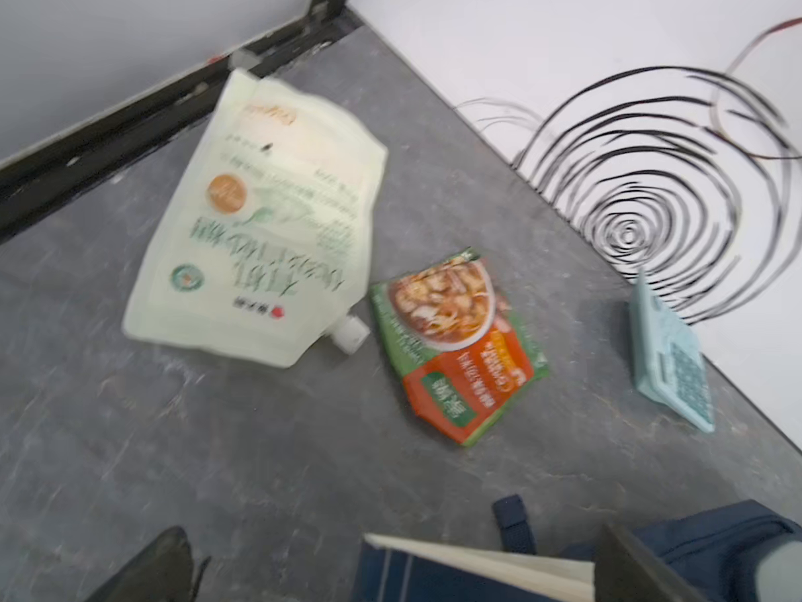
How much is the width of the bag near <257, 256>? Measure in centimetres. Return JSON.
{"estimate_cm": 13.8}
Say which is nearer to the lens: the bag near <257, 256> or the teal calculator near <671, 380>. Return JSON.
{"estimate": "bag"}
